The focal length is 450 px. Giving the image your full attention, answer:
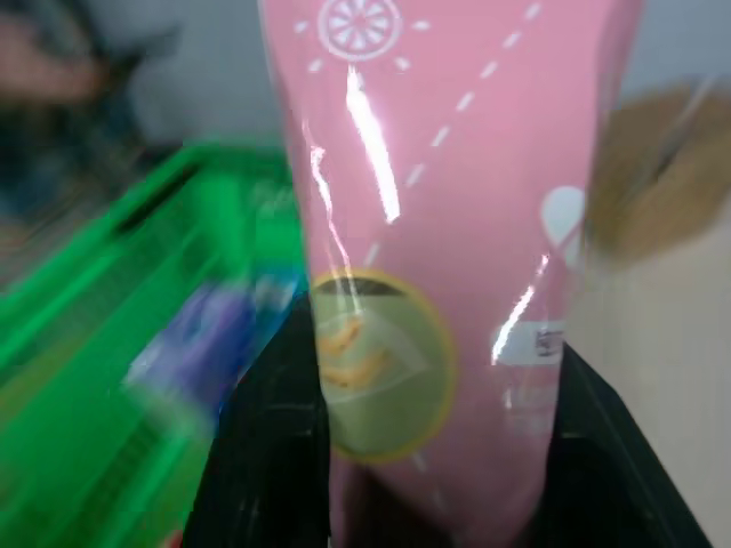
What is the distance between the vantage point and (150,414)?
41.2 centimetres

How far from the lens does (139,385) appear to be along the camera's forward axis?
39.6 centimetres

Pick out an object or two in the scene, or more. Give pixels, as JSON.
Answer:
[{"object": "long pink carton", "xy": [444, 230]}]

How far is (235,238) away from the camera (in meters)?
0.480

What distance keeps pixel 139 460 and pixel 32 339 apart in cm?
15.0

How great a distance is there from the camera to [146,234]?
1.342 ft

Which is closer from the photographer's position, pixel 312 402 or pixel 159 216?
pixel 312 402

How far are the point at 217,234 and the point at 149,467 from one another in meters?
0.233

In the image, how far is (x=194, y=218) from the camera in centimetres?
45.8

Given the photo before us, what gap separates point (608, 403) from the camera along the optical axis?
66 millimetres

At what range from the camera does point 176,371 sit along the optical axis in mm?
394

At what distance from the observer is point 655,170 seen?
0.385 metres

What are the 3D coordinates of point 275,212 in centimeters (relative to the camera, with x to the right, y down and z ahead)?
(-8.8, -6.0, 44.4)

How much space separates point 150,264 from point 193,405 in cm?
13.5

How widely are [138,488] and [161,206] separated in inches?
9.99

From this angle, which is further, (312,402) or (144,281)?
(144,281)

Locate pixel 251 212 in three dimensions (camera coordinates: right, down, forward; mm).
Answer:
(-115, -62, 456)
